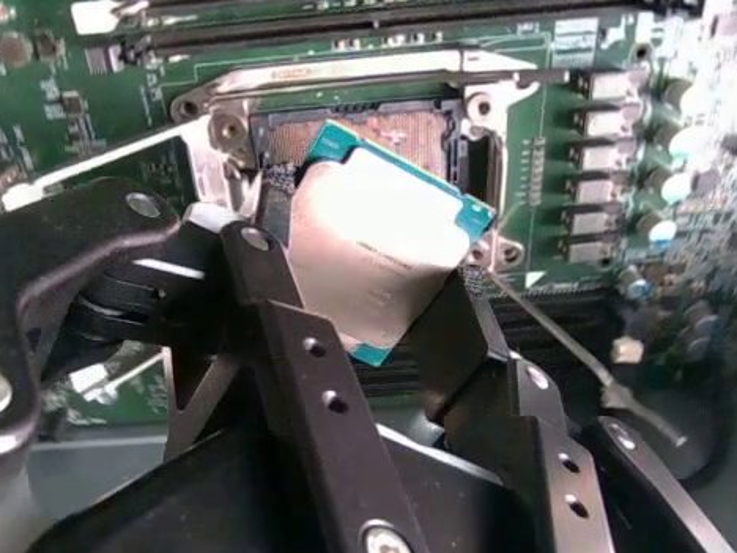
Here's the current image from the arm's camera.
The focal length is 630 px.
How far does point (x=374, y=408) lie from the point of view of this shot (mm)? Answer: about 237mm
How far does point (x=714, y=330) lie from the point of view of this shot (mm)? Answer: about 227mm
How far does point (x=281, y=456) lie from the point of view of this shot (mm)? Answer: about 72mm
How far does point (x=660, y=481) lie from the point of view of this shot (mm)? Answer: about 109mm
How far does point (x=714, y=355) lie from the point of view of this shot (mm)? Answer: about 236mm
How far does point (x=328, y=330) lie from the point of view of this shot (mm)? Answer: about 92mm
